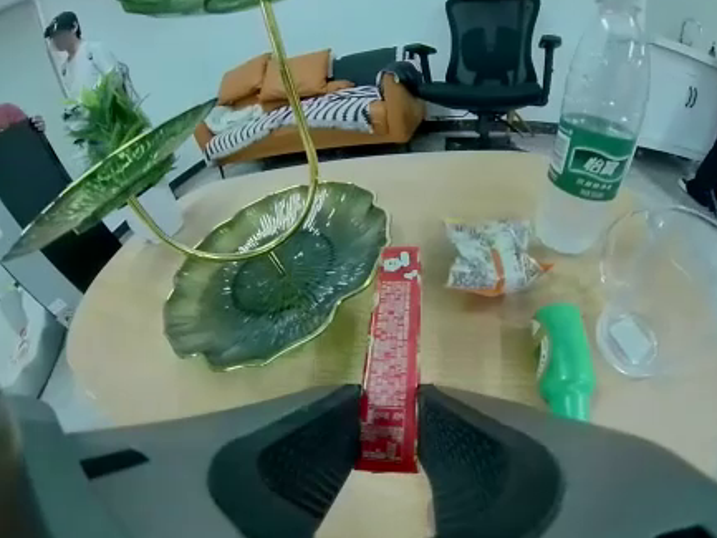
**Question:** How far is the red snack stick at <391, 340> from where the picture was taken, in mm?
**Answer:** 119 millimeters.

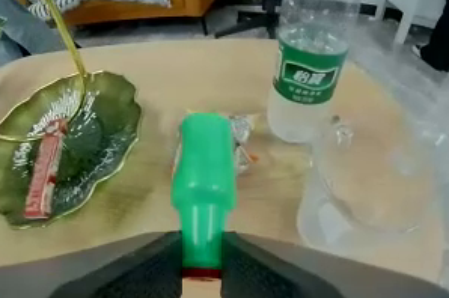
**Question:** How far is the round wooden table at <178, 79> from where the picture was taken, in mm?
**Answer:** 371 millimeters.

